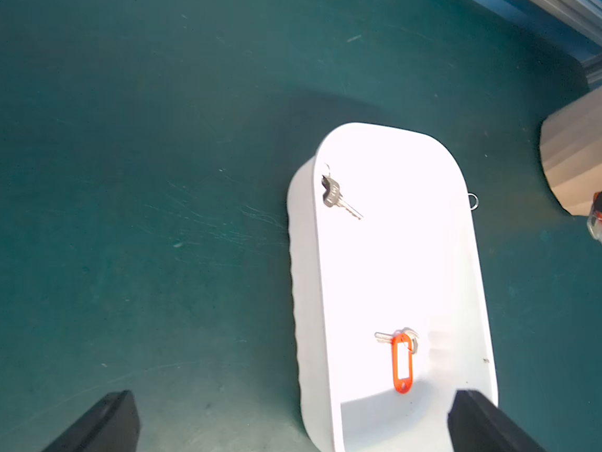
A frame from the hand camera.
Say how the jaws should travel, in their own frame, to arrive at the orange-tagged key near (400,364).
right 3.7 inches; down 7.3 inches; forward 5.9 inches
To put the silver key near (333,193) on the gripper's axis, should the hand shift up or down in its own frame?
down
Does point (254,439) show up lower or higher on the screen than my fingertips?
lower
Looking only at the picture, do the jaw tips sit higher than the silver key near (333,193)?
no
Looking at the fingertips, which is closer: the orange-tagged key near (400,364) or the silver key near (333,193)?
silver key
